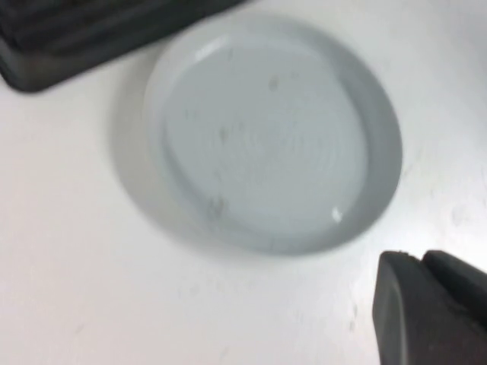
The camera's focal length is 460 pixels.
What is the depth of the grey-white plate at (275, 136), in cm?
37.2
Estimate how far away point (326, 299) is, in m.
0.345
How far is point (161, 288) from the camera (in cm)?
32.1
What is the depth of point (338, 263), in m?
0.356
